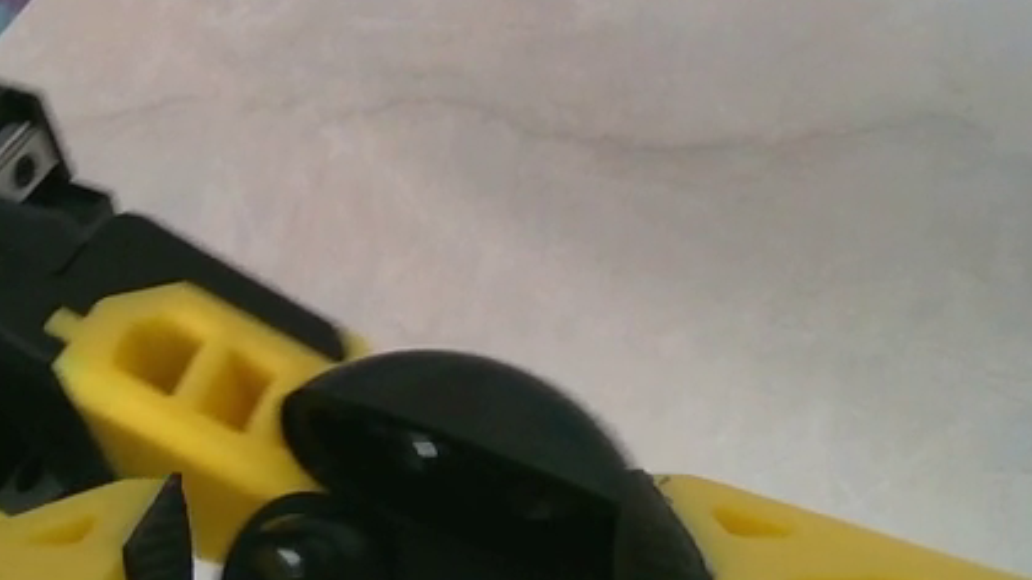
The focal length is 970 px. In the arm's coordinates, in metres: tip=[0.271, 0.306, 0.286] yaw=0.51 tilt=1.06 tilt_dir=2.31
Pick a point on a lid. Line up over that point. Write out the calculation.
Lid: pixel (460, 443)
Spot straight below the gripper: (475, 564)
Gap right in the picture: about 0.003 m
Gap up in the picture: about 0.011 m
Picture right, in the arm's axes = (cos(yaw), sin(yaw)) = (cos(0.51), sin(0.51)) = (0.873, 0.488)
Picture up, in the arm's axes = (-sin(yaw), cos(yaw)) = (-0.488, 0.873)
Move = gap right * picture right + gap up * picture up = 0.003 * (0.873, 0.488) + 0.011 * (-0.488, 0.873) = (-0.003, 0.011) m
Target = tip + move = (0.271, 0.306) + (-0.003, 0.011) = (0.268, 0.317) m
Length of the move = sqrt((-0.003)^2 + 0.011^2) = 0.011 m
Lined up already (within 0.02 m)? 0.011 < 0.02, so yes
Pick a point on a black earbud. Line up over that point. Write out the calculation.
Black earbud: pixel (313, 564)
Spot straight below the gripper: (475, 564)
Gap right in the picture: about -0.016 m
Gap up in the picture: about 0.000 m
Picture right, in the arm's axes = (cos(yaw), sin(yaw)) = (cos(0.51), sin(0.51)) = (0.873, 0.488)
Picture up, in the arm's axes = (-sin(yaw), cos(yaw)) = (-0.488, 0.873)
Move = gap right * picture right + gap up * picture up = -0.016 * (0.873, 0.488) + 0.000 * (-0.488, 0.873) = (-0.014, -0.008) m
Target = tip + move = (0.271, 0.306) + (-0.014, -0.008) = (0.257, 0.298) m
Length of the move = sqrt((-0.014)^2 + (-0.008)^2) = 0.016 m
Lined up already (within 0.02 m)? 0.016 < 0.02, so yes
